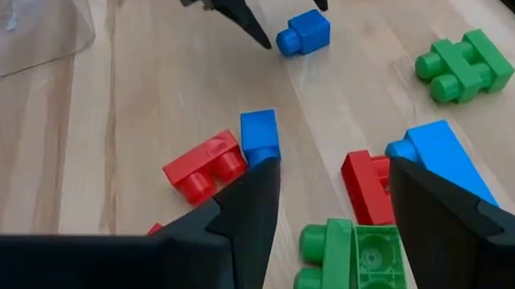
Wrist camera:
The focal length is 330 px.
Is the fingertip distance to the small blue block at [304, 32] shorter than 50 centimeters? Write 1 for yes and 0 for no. 1
